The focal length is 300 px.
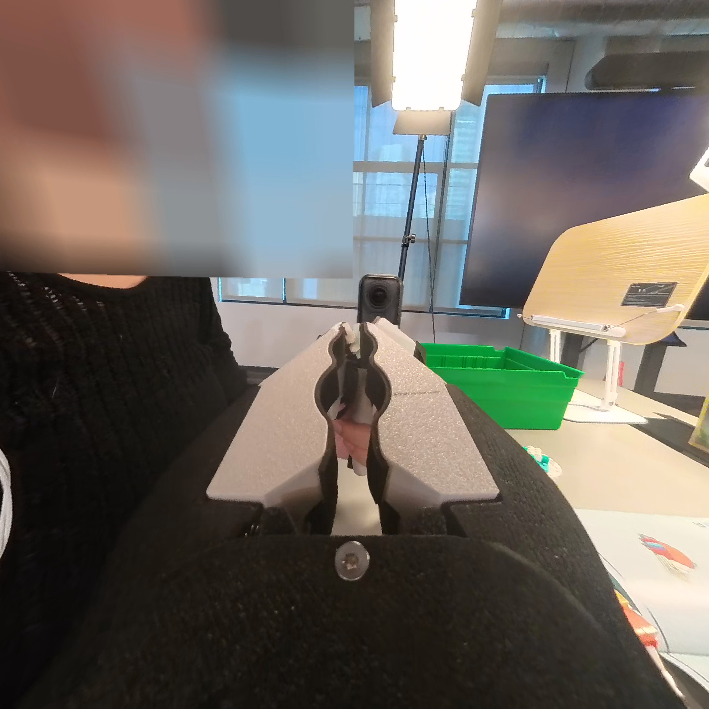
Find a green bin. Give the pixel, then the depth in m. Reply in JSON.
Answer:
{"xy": [499, 383], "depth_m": 0.452}

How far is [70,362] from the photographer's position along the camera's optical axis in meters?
0.184

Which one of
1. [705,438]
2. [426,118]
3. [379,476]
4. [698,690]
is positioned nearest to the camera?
[379,476]

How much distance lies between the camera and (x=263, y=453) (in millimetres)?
73

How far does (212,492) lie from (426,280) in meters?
3.142

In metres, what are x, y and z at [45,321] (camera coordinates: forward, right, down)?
(0.172, -0.179, -0.019)

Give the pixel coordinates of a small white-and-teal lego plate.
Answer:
(543,460)

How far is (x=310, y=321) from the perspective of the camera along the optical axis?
3.131 meters

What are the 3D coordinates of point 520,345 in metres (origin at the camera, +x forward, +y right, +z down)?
(2.997, 1.669, -0.087)

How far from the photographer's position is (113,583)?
0.168 ft

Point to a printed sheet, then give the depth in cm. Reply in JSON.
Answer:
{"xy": [652, 556], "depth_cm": 24.0}

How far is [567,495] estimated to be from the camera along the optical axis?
329 millimetres

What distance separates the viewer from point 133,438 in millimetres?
215

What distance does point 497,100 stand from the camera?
137.3 cm

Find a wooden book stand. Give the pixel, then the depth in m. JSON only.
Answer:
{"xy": [621, 287], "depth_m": 0.523}

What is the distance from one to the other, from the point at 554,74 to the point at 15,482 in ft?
12.590

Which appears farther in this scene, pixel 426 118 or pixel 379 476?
pixel 426 118

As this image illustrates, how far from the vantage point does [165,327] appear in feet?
0.864

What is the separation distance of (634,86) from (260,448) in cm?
203.7

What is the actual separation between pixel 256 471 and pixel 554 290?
0.789m

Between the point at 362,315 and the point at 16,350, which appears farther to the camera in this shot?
the point at 362,315
